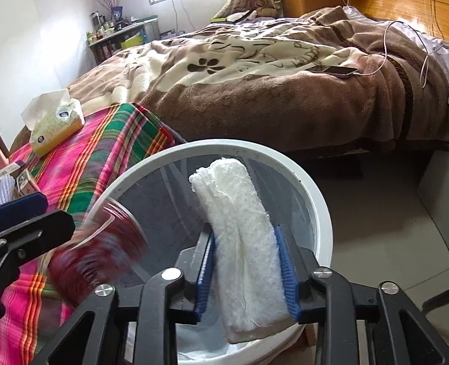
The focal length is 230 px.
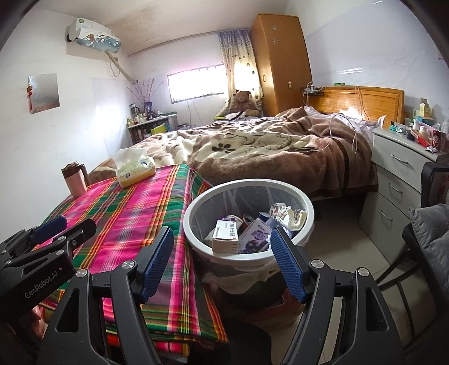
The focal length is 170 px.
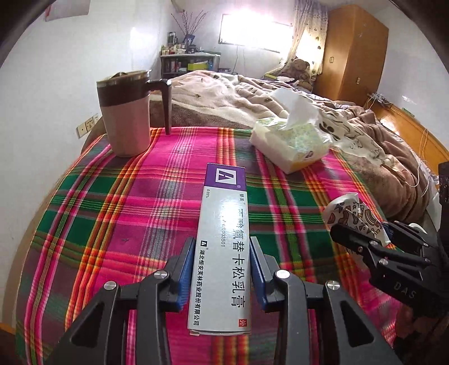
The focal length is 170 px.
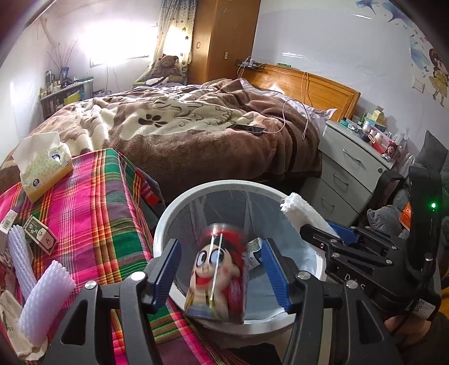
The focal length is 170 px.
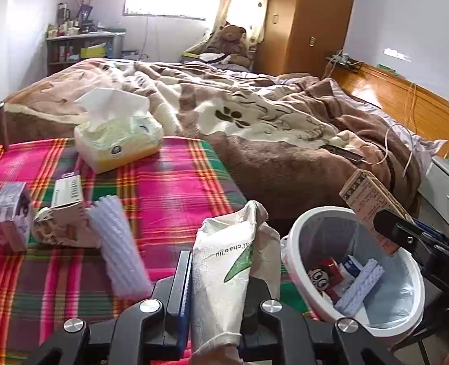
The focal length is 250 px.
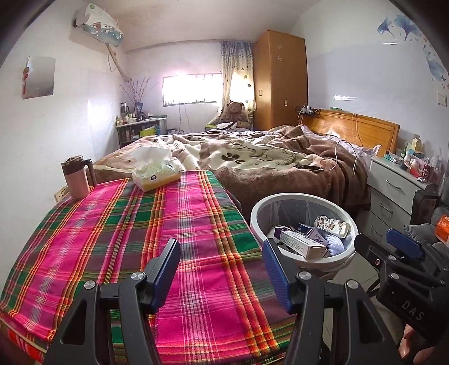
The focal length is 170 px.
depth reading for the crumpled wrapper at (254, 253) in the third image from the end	30 cm
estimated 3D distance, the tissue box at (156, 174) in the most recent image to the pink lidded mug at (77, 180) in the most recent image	28 cm
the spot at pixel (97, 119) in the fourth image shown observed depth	56 cm
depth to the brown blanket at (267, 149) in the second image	85 cm
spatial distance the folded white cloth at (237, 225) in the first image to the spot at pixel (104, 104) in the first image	74 cm
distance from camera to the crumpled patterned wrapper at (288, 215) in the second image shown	29 cm
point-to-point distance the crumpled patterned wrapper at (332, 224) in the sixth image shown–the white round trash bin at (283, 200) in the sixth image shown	15 cm
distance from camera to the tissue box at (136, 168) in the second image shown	52 cm
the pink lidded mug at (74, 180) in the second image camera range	50 cm
